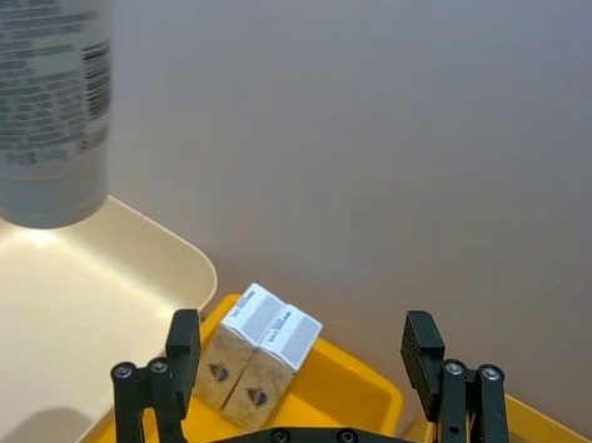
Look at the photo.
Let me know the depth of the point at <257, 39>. 367 mm
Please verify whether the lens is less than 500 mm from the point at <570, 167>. yes
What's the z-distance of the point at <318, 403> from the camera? 463 mm
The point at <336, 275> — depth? 429 mm
